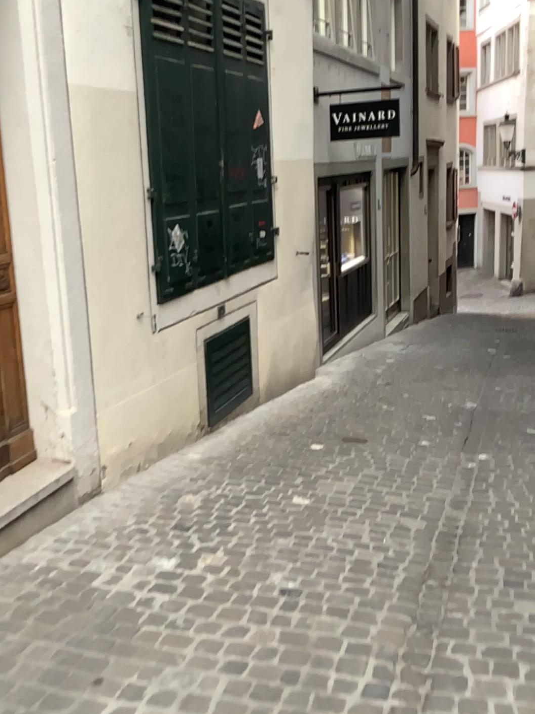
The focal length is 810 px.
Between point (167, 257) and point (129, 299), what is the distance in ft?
1.58

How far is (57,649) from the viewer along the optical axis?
110 inches

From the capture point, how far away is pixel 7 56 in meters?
3.57

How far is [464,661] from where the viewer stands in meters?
2.72

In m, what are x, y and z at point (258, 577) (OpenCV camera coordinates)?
(-0.04, 0.90, 3.36)

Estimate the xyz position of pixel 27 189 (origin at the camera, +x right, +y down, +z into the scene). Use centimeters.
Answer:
(-112, -78, 373)

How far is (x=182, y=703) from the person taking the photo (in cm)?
251

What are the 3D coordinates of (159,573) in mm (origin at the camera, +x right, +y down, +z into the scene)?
(-443, 890, 3377)

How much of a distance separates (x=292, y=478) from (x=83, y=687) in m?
2.20

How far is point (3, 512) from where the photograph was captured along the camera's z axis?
3.55m

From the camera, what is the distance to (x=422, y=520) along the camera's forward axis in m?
4.01

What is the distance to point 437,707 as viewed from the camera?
2.48m

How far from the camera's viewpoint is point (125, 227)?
4.37 meters

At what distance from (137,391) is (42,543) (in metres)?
1.21

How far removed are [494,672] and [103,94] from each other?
3158 millimetres

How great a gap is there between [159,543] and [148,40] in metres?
2.76

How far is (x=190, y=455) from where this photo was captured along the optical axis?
16.3ft
